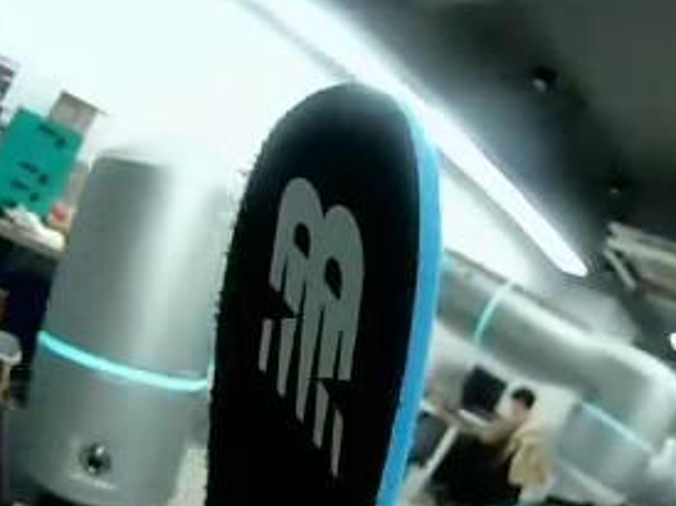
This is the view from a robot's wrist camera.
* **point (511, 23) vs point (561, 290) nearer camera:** point (511, 23)
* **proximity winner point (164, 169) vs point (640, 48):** point (164, 169)
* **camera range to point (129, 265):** 0.23 metres
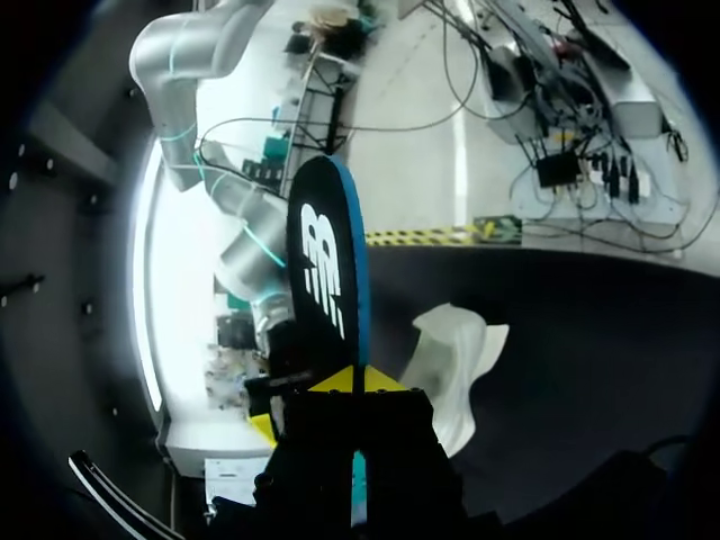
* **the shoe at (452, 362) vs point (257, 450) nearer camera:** the shoe at (452, 362)
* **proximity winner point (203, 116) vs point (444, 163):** point (444, 163)
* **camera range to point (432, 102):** 1.38 metres
